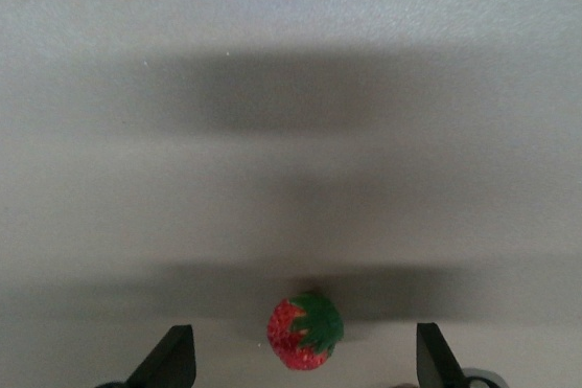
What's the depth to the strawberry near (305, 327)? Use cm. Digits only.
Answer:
17.0
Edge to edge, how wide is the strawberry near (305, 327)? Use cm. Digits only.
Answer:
3.2
